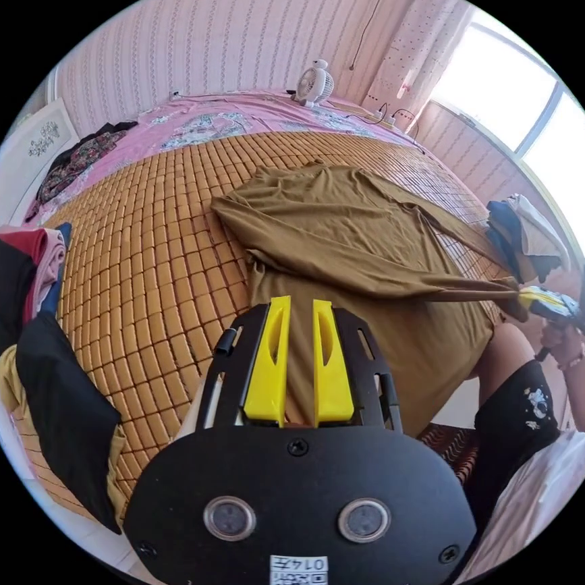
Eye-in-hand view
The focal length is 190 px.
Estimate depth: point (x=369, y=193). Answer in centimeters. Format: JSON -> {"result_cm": 41.6}
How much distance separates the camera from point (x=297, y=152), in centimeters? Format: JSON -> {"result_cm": 45.2}
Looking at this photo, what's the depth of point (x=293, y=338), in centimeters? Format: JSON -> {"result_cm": 24.4}
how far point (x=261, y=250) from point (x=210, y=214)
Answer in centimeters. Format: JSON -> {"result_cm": 13.4}
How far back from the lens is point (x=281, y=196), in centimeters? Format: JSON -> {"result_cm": 35.8}
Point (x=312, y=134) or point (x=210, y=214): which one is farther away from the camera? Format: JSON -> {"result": "point (x=312, y=134)"}
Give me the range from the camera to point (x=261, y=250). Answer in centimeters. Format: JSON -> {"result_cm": 28.0}
